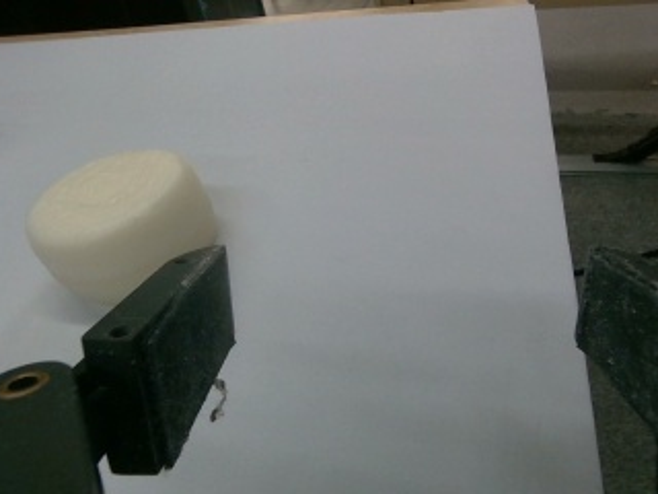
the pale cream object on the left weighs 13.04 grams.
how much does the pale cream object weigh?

13.04 grams

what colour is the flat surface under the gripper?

the surface is white.

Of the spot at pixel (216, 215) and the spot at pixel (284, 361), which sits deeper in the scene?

spot at pixel (216, 215)

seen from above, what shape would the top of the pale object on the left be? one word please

round

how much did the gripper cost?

can't tell from the photo

